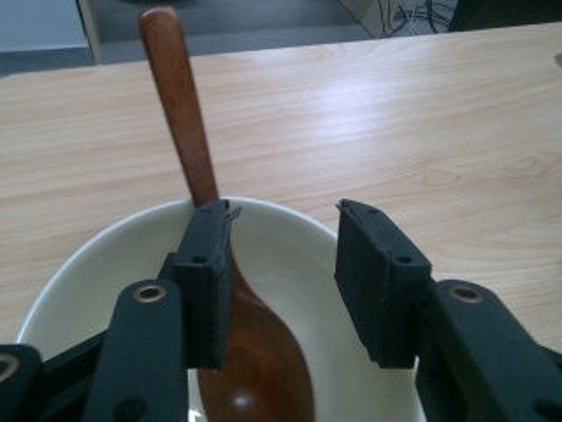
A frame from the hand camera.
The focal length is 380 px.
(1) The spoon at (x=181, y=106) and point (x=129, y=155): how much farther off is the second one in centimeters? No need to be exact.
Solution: About 11 cm
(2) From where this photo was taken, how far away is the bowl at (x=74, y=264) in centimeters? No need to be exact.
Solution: About 12 cm
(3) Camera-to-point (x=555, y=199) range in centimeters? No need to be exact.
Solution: About 28 cm
